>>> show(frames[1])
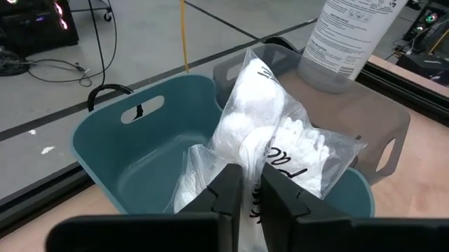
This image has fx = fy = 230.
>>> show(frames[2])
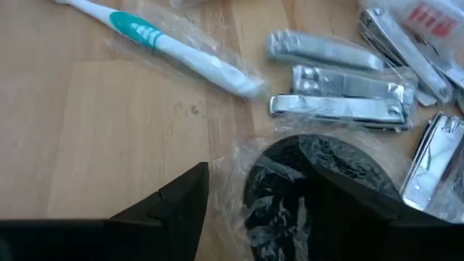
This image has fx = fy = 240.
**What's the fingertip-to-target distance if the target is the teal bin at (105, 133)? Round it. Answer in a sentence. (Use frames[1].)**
The teal bin at (105, 133) is located 14 cm from the end effector's fingertips.

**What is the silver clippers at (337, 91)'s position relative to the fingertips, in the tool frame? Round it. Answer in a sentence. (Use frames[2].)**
In gripper coordinates, the offset from the fingertips to the silver clippers at (337, 91) is 4 cm to the right, 3 cm up and 2 cm forward.

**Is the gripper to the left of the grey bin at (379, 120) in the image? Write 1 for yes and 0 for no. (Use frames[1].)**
1

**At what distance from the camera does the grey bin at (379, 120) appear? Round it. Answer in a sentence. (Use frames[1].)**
The range from the camera to the grey bin at (379, 120) is 26 cm.

